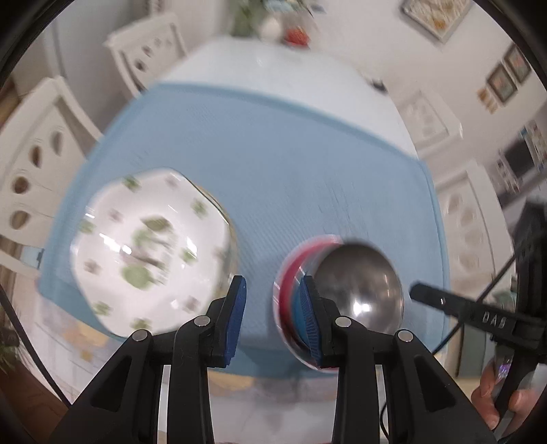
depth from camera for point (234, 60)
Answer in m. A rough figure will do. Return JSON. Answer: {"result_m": 0.48}
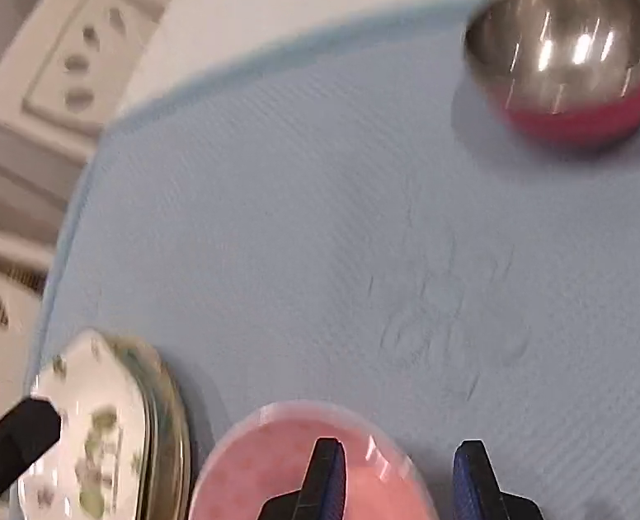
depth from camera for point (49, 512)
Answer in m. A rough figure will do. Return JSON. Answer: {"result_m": 0.33}
